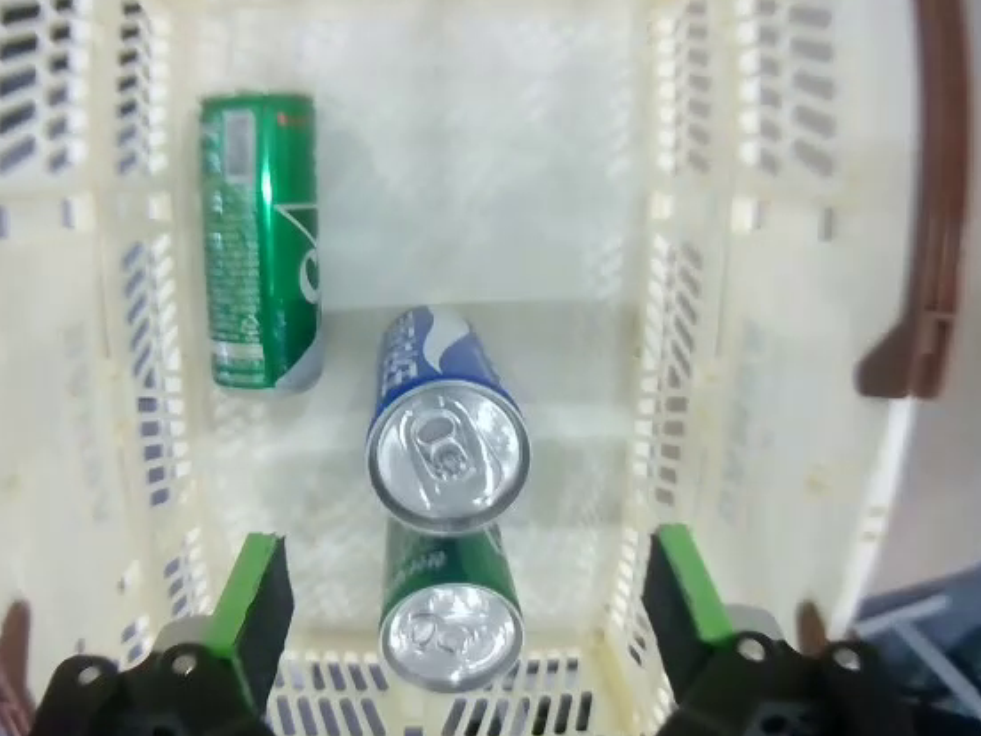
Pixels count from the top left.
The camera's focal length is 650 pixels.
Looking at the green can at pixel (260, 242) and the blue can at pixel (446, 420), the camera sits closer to the blue can.
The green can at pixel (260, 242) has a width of 2 inches.
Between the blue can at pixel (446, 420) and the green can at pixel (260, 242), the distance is 5 inches.
